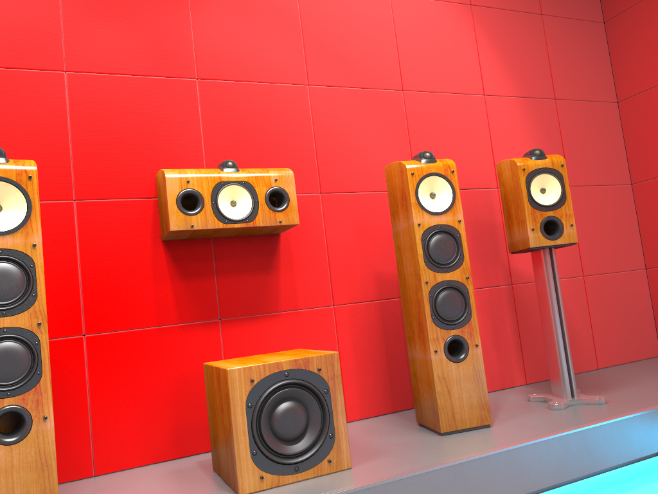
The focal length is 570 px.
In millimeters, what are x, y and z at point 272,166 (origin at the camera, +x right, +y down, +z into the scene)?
(-245, -347, 2455)

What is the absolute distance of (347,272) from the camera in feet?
8.31

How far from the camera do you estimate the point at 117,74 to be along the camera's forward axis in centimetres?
225

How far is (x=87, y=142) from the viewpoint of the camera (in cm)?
217

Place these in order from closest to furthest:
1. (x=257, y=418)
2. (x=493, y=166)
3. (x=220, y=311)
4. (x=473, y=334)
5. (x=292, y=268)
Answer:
(x=257, y=418) → (x=473, y=334) → (x=220, y=311) → (x=292, y=268) → (x=493, y=166)

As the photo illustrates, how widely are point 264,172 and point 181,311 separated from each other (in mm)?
630

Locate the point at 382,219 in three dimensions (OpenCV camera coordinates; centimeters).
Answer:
(25, -13, 264)

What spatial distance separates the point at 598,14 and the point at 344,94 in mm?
1880

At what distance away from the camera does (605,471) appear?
2199 millimetres

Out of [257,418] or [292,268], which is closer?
[257,418]

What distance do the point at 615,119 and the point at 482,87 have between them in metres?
0.96

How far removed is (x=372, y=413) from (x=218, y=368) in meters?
0.97

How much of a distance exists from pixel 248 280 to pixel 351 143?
80 centimetres

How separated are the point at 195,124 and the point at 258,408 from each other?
1.24 m

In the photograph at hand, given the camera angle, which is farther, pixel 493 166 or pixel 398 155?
pixel 493 166

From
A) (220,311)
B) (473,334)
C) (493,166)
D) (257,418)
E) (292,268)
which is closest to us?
(257,418)

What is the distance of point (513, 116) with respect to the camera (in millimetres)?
3053

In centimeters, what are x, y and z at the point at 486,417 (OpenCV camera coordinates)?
(57, 62, 207)

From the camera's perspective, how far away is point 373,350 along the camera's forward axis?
2531 mm

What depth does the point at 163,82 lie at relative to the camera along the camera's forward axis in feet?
7.60

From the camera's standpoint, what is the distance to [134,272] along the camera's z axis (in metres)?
2.17

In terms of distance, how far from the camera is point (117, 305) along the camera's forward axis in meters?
2.13
